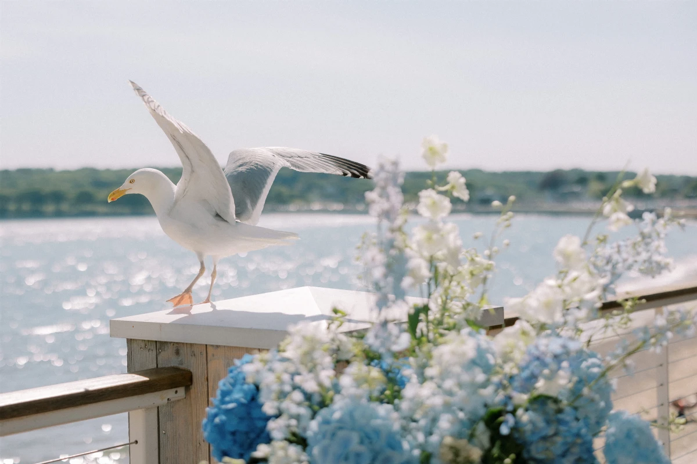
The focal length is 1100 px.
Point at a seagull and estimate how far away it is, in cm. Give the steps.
Pixel: (221, 194)
Edges: (110, 202), (369, 177)
Size in pixels = sqrt((369 - 110)**2 + (202 - 177)**2) = 260 px
Physical size ~ 77.8 cm
Distance = focal length * physical size / size in pixels = 1100 * 77.8 / 260 = 329.2 cm
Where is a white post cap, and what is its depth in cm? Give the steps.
Pixel: (258, 317)
Edges: (110, 328), (500, 309)
Size in pixels = sqrt((500 - 110)**2 + (328 - 309)**2) = 390 px
Physical size ~ 93.8 cm
Distance = focal length * physical size / size in pixels = 1100 * 93.8 / 390 = 264.6 cm
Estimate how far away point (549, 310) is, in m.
1.802
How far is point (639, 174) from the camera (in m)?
1.872
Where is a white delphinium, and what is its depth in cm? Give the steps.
Pixel: (387, 257)
Edges: (387, 160), (387, 355)
Size in pixels = 355 - 160 = 195 px
Physical size ~ 32.0 cm
Distance = focal length * physical size / size in pixels = 1100 * 32.0 / 195 = 180.5 cm
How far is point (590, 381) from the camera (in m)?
1.840
